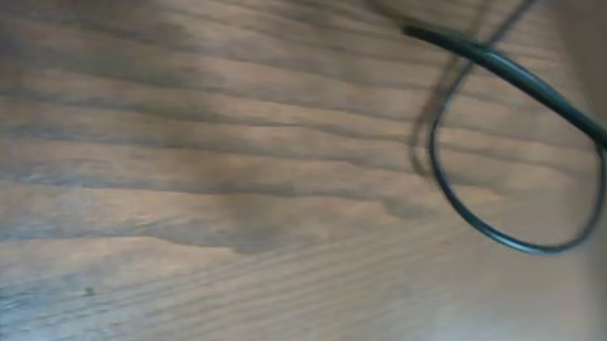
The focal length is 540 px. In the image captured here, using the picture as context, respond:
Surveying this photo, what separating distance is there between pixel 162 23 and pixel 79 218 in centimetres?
6.6

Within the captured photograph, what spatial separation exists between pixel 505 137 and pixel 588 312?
0.634 feet

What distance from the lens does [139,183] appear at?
0.570 ft

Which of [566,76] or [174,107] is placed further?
[566,76]

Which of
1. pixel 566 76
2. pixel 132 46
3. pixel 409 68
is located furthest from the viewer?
pixel 566 76

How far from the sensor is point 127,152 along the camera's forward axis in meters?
0.172

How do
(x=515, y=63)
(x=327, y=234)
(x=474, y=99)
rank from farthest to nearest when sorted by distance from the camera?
(x=515, y=63) → (x=474, y=99) → (x=327, y=234)

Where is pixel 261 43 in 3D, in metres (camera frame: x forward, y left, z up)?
(0.202, 0.015, 0.046)

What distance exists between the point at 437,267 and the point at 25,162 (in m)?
0.196

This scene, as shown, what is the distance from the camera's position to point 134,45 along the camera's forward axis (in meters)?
0.173

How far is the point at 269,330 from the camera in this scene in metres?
0.206

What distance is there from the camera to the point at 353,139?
0.232 m

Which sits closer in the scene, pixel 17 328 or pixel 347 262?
pixel 17 328

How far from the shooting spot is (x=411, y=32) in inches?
10.01

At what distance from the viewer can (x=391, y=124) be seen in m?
0.247

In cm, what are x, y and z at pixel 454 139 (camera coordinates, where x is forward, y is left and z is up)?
(27.9, -8.0, 1.6)

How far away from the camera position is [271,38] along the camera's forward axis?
0.205 m

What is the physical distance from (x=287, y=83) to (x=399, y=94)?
65mm

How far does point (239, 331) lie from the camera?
198 mm

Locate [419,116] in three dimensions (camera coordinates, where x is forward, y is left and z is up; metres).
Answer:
(0.259, -0.057, 0.026)

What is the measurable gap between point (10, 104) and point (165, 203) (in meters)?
0.052

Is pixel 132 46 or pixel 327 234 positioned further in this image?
pixel 327 234

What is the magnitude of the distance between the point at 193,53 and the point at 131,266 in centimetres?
7.2
